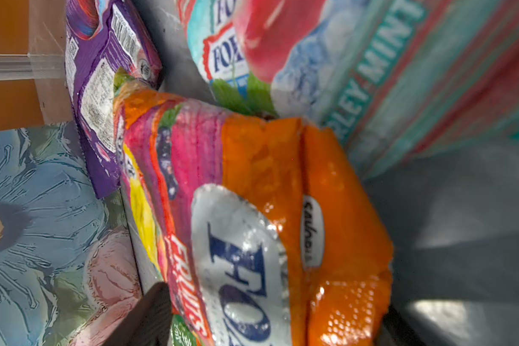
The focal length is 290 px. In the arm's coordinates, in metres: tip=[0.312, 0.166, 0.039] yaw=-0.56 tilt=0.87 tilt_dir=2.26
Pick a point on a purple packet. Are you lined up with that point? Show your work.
Purple packet: pixel (107, 38)
Spot straight below the gripper: (258, 296)
Gap right in the picture ≈ -0.158 m
Gap up in the picture ≈ 0.084 m
Picture right, in the arm's axes = (cos(yaw), sin(yaw)) = (cos(-0.56), sin(-0.56)) = (0.847, -0.531)
Picture up, in the arm's axes = (-sin(yaw), cos(yaw)) = (0.531, 0.847)
Move = gap right * picture right + gap up * picture up = -0.158 * (0.847, -0.531) + 0.084 * (0.531, 0.847) = (-0.089, 0.155) m
New position = tip + move = (0.312, 0.166) + (-0.089, 0.155) = (0.223, 0.321) m
Distance to move = sqrt((-0.089)^2 + 0.155^2) = 0.179 m
Lined up (within 0.02 m)? 0.179 >= 0.02, so no
